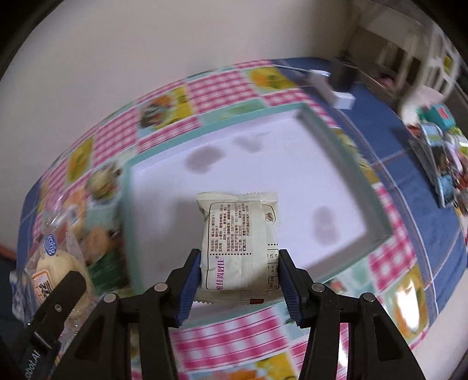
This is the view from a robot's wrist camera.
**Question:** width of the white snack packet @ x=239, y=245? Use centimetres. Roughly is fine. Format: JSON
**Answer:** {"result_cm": 5}

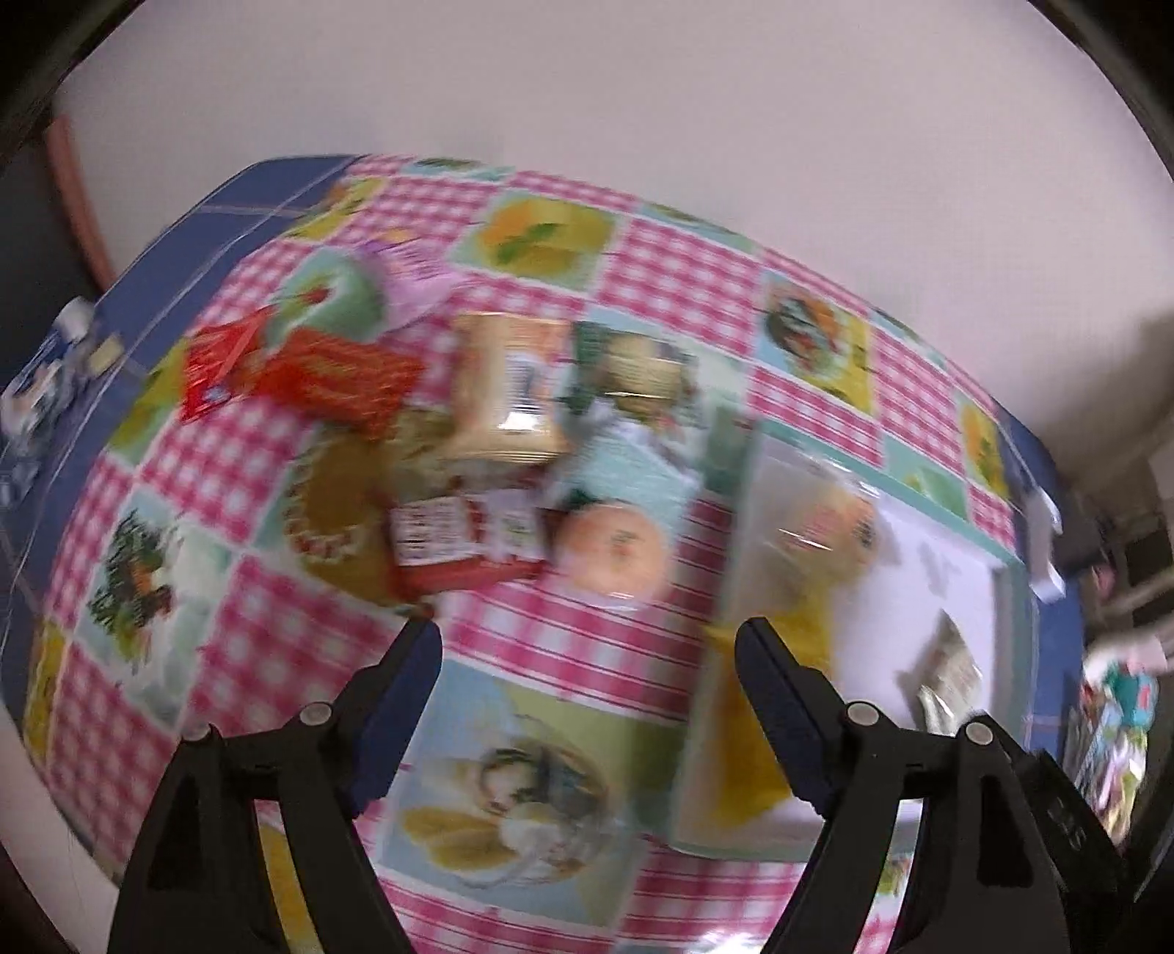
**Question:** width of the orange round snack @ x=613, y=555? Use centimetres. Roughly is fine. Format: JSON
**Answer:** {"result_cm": 5}

